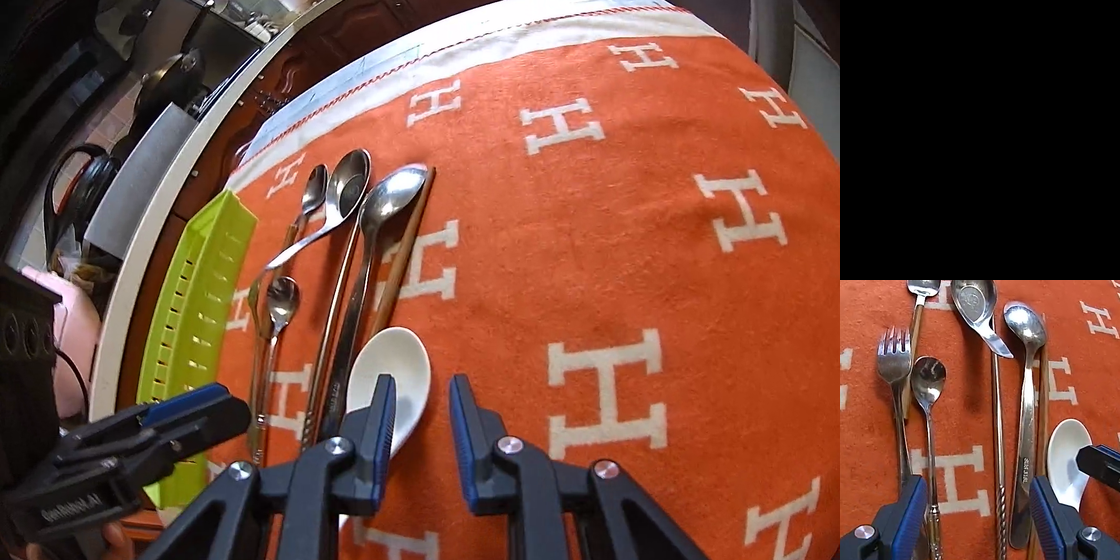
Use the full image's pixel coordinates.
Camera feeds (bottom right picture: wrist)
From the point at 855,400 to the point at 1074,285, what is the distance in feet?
0.865

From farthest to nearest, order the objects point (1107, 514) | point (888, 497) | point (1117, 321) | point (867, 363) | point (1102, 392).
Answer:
point (1117, 321)
point (1102, 392)
point (1107, 514)
point (867, 363)
point (888, 497)

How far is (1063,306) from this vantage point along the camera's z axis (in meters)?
0.246

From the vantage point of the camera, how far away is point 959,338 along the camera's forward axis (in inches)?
7.62

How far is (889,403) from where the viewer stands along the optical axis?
162 mm

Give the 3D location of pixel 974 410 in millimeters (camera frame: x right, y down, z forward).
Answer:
(-4, -7, 179)

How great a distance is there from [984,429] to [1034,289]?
0.160 meters

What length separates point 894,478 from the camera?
14.9 centimetres

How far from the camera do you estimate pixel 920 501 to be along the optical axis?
10.3cm

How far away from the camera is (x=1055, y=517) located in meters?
0.084

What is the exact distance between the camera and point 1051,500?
94 millimetres

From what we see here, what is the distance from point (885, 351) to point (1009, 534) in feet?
0.455

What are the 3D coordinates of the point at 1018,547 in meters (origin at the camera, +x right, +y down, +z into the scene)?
(0.025, 0.082, 0.157)

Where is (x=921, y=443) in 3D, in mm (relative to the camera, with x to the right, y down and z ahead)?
(-36, 14, 161)

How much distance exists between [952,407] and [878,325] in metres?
0.082

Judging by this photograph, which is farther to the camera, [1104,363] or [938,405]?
[1104,363]

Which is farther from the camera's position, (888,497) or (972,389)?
(972,389)

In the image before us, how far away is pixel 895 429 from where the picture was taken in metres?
0.158

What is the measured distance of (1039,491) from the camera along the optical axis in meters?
0.102

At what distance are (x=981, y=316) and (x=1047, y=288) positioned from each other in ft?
0.329

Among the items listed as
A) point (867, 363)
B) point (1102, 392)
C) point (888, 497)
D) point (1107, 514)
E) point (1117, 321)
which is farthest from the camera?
point (1117, 321)

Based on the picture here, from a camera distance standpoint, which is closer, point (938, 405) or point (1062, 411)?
point (938, 405)

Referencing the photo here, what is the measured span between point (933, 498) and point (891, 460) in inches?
1.32
